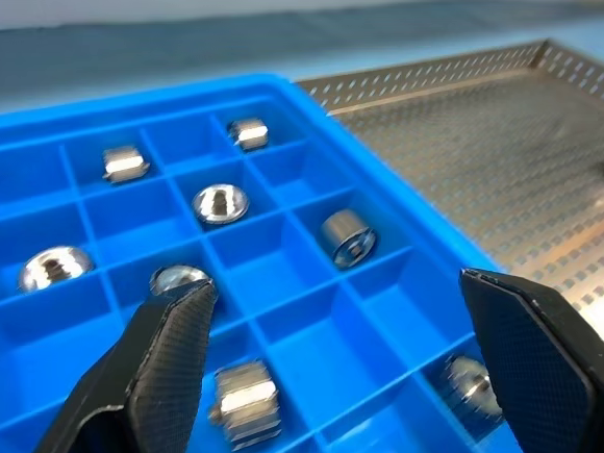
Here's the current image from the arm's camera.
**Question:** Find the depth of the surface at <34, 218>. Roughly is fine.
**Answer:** About 220 mm from the camera.

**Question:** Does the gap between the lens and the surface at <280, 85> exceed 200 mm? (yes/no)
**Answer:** yes

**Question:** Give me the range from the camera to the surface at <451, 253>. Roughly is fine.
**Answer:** It's 212 mm away.

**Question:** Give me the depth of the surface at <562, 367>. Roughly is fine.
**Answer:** About 67 mm from the camera.

